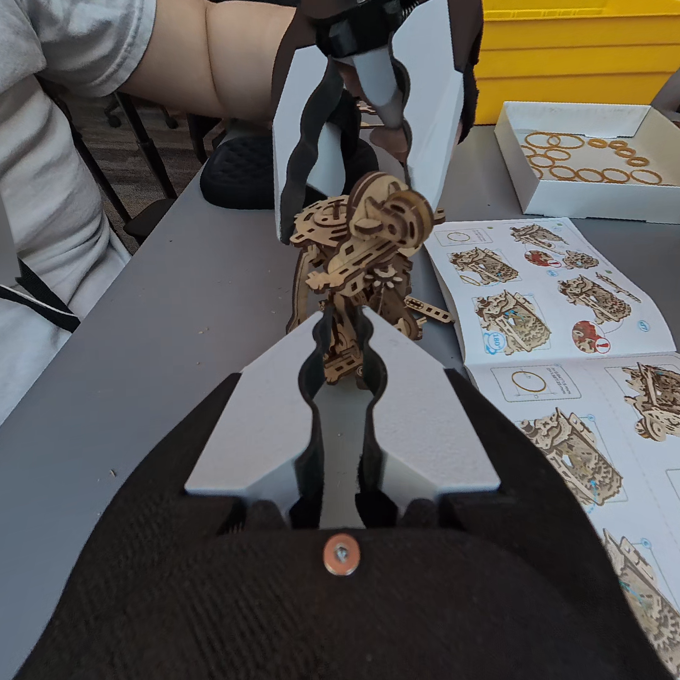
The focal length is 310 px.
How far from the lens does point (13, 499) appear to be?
164 mm

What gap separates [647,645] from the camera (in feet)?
0.142

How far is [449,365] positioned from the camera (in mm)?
202

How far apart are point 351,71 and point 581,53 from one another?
0.349 meters

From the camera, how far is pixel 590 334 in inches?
7.93

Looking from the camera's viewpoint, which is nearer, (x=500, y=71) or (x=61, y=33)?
(x=61, y=33)

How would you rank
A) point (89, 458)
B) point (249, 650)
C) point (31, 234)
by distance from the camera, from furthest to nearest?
point (31, 234), point (89, 458), point (249, 650)

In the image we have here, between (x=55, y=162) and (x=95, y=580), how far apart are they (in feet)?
1.214

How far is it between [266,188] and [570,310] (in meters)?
0.274

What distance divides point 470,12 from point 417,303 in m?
0.147

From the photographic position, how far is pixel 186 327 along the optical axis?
0.745 feet

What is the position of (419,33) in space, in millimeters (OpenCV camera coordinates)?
(35, -133, 133)

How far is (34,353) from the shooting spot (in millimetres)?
260

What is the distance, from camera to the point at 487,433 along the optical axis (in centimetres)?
7.4

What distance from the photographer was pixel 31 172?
26.3 centimetres

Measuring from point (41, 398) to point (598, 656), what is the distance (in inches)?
10.58

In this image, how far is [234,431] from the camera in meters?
0.077

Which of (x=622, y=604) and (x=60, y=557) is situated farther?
(x=60, y=557)

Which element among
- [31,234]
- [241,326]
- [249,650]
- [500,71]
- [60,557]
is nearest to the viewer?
[249,650]

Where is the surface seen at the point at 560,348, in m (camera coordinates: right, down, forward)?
(0.145, 0.006, 0.200)

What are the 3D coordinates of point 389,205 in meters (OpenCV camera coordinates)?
(0.018, -0.049, 0.112)

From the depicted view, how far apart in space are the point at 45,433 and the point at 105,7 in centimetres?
36.1

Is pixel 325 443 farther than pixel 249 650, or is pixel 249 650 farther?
pixel 325 443
